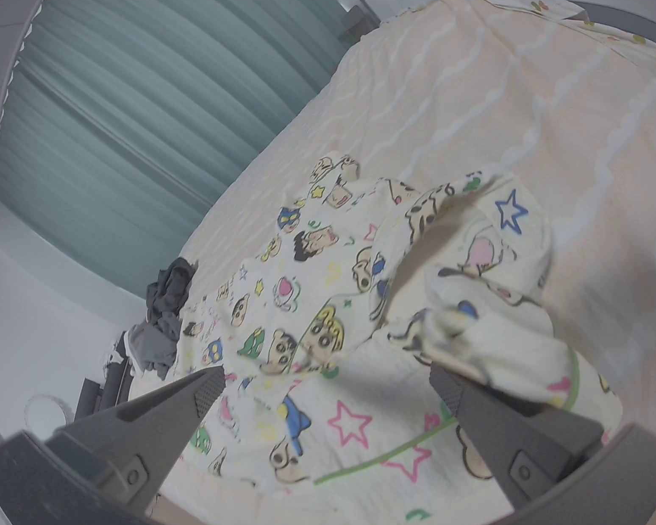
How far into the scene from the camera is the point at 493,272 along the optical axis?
0.116 m

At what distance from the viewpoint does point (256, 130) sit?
1352 millimetres

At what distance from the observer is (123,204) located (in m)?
1.380

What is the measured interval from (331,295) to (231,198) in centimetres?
97.1

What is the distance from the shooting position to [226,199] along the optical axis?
3.501ft

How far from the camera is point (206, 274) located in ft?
1.938

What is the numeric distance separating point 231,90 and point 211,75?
0.558 feet

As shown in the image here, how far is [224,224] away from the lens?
76.5 centimetres

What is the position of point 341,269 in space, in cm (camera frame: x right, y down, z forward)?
(1.3, 0.6, 21.2)

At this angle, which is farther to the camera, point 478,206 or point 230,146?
point 230,146

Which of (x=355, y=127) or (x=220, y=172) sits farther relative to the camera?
(x=220, y=172)

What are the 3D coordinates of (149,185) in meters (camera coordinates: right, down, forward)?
(-1.413, -0.604, 1.379)

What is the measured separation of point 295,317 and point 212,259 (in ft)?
1.732

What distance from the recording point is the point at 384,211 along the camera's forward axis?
0.205 meters

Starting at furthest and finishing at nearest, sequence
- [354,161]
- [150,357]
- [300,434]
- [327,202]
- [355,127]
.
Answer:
1. [150,357]
2. [355,127]
3. [354,161]
4. [327,202]
5. [300,434]

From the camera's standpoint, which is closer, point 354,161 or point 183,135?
point 354,161

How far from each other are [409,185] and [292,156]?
466mm

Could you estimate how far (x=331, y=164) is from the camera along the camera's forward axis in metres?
0.321

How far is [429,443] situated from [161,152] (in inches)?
76.62

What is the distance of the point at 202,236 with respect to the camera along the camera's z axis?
1018mm

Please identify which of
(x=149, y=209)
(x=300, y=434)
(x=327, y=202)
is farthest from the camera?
(x=149, y=209)

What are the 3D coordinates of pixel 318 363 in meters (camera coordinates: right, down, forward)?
(-0.007, 0.077, 0.159)

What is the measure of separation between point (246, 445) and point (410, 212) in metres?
0.236
